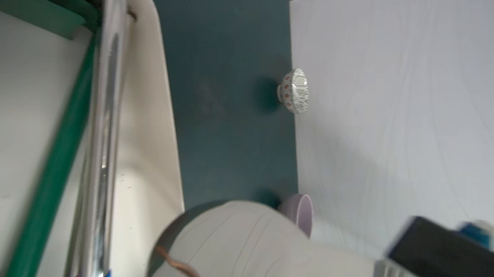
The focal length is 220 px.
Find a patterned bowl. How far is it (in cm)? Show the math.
Location: (292, 92)
Edges: (292, 69), (292, 112)
Size in the image = 112 - 69 = 43 px
Physical size ≈ 10.1 cm
Distance = focal length * physical size / size in the image = 220 * 10.1 / 43 = 51.7 cm
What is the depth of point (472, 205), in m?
0.507
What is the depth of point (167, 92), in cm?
22.4
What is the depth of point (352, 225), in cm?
63.9
